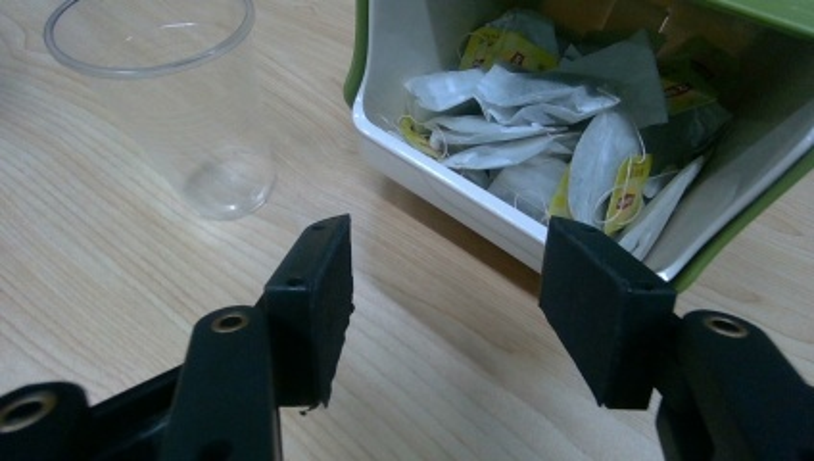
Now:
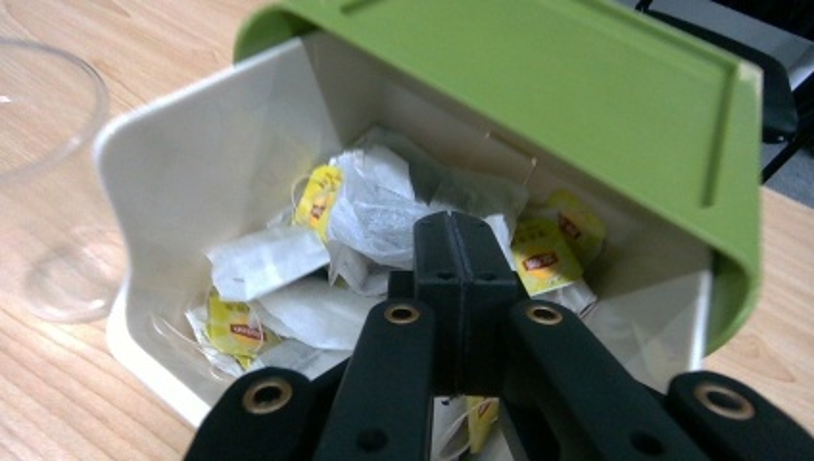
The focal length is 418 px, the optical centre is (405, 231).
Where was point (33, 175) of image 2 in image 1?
[207, 64]
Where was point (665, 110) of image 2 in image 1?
out of view
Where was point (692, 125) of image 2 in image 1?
out of view
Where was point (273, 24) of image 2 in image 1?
out of view
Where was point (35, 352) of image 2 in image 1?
[196, 240]
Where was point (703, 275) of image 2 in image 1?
out of view
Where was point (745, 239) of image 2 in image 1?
out of view
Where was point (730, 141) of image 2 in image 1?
out of view
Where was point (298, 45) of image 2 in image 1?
out of view
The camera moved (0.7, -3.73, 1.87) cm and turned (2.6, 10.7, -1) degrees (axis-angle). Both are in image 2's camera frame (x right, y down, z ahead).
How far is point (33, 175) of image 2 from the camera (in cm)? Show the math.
Match in image 1: (207, 64)
Lens distortion: small
Corrected for the turn = (207, 64) rotated by (-2.6, -10.7, 1) degrees = (109, 63)
Disparity in y = 63 - 175 = -112 px
Pixels from centre = 63 - 231 = -168 px
Depth = (focal length × move down - pixels from centre × move ahead) / disparity = (418 × (-3.73) - (-168) × 1.87) / (-112) = (-1559.14 - (-314.16)) / (-112) = -1244.98 / (-112) = 11.1 cm
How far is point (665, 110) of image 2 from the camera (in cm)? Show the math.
Match in image 1: out of view, so can't triangulate
Estimated depth ≈ 13.6 cm
